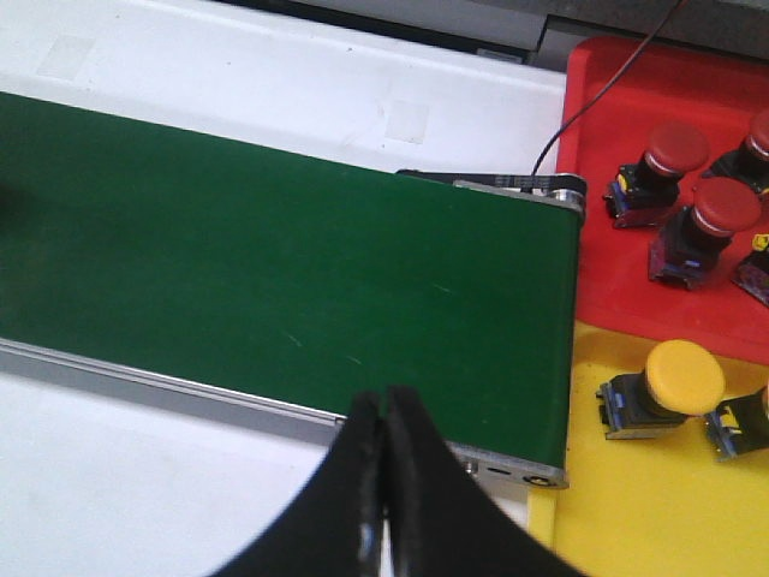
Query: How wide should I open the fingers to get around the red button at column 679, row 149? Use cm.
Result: 3.5 cm
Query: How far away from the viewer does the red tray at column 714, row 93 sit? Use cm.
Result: 46.8 cm
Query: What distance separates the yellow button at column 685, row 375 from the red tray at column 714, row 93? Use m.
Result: 0.282 m
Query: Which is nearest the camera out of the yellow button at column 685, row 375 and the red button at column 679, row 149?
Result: The yellow button
